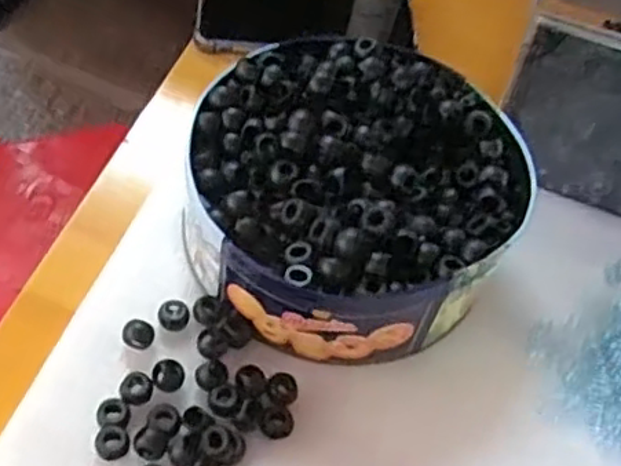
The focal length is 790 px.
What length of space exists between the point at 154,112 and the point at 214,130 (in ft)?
0.404

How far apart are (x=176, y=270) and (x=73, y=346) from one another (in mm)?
77

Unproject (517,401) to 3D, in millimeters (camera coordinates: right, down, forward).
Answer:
(113, 93, 453)

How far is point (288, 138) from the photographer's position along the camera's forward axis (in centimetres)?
44.0

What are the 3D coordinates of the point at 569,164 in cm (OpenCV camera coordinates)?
(17.3, -4.6, 55.5)

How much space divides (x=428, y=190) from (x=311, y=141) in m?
0.072

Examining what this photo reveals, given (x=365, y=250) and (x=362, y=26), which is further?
(x=362, y=26)

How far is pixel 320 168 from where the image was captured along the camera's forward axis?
17.23 inches

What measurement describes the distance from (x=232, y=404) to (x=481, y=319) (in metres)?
0.162

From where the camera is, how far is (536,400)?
454 millimetres

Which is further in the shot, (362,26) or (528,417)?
(362,26)

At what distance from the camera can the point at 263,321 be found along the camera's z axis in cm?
43.0

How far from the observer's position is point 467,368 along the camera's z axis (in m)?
0.463

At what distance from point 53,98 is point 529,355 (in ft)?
3.201

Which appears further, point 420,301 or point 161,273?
point 161,273

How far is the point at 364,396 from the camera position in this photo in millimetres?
445

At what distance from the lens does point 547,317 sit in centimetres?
48.6

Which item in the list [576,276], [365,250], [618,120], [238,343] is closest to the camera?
[365,250]

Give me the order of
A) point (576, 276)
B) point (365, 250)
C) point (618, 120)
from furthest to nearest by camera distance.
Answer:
point (618, 120) > point (576, 276) > point (365, 250)

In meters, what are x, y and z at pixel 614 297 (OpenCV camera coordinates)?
(0.181, 0.038, 0.499)

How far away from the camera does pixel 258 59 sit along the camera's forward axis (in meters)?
0.467

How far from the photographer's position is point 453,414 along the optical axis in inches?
17.59

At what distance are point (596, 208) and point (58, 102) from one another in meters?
0.920
